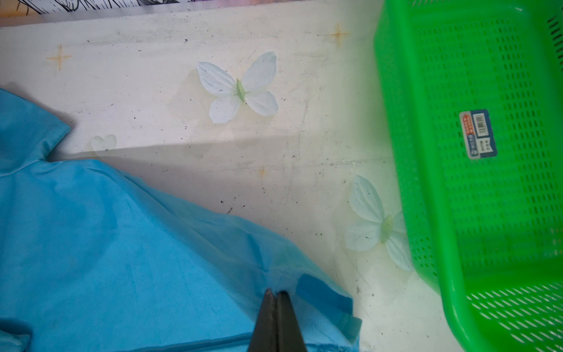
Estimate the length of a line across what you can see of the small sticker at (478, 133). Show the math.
Actual size: about 5.4 cm
Endpoints: (473, 110), (483, 157)
Size in the image = sqrt((483 - 473)^2 + (157 - 110)^2) = 48 px
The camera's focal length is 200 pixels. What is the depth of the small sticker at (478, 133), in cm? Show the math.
Depth = focal length * actual size / size in the image = 200 * 5.4 / 48 = 22.5 cm
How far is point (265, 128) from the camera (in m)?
0.249
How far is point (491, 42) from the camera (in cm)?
24.3
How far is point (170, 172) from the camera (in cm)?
24.6
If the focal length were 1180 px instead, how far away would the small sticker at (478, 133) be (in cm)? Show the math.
Depth = focal length * actual size / size in the image = 1180 * 5.4 / 48 = 132.8 cm
